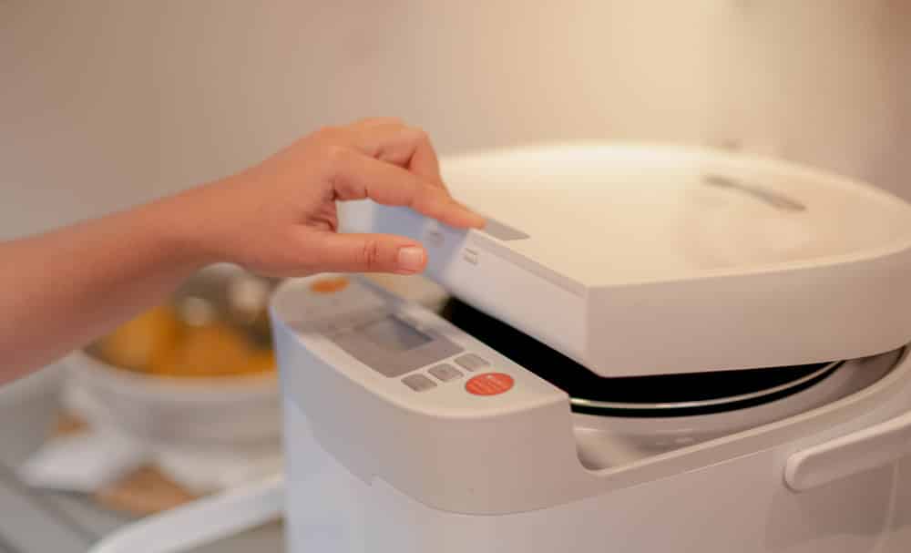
**How far apart are the metal inner bowl seen at (638, 388) and the control panel seen at (401, 346) in real space, point to point?**
12.0cm

**What's the depth to the control panel seen at (401, 346)?**
65.0cm

**The metal inner bowl seen at (638, 388) is how far from the camera?**
65.0cm

**Find the depth of point (252, 189).**
67.5cm

**What's the depth to point (516, 299)?**
62.5cm

